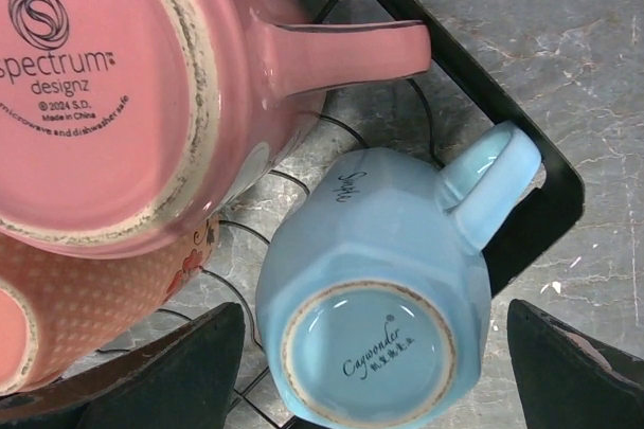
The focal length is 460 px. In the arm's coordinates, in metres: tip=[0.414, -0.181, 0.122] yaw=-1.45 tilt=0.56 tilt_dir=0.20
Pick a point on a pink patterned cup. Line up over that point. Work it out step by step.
Pink patterned cup: at (27, 306)
Spot straight below the gripper: (373, 312)
Error right in the picture ≈ -0.099 m
Error up in the picture ≈ 0.010 m
Picture right, in the arm's axes = (cos(yaw), sin(yaw)) = (cos(-1.45), sin(-1.45)) = (0.121, -0.993)
Picture up, in the arm's axes = (-sin(yaw), cos(yaw)) = (0.993, 0.121)
Move = error right × picture right + error up × picture up = -0.099 × (0.121, -0.993) + 0.010 × (0.993, 0.121) = (-0.002, 0.100) m
New position = tip + move = (0.414, -0.181) + (-0.002, 0.100) = (0.412, -0.081) m
Distance to move = √((-0.002)² + 0.100²) = 0.100 m
Lined up before moving (within 0.02 m)? 0.100 ≥ 0.02, so no
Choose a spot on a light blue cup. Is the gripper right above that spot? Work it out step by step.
Light blue cup: at (373, 288)
Spot straight below the gripper: (373, 312)
Error right in the picture ≈ 0.003 m
Error up in the picture ≈ 0.021 m
Picture right, in the arm's axes = (cos(yaw), sin(yaw)) = (cos(-1.45), sin(-1.45)) = (0.121, -0.993)
Picture up, in the arm's axes = (-sin(yaw), cos(yaw)) = (0.993, 0.121)
Move = error right × picture right + error up × picture up = 0.003 × (0.121, -0.993) + 0.021 × (0.993, 0.121) = (0.021, 0.000) m
New position = tip + move = (0.414, -0.181) + (0.021, 0.000) = (0.435, -0.181) m
Distance to move = √(0.021² + 0.000²) = 0.021 m
Lined up (within 0.02 m)? 0.021 ≥ 0.02, so no
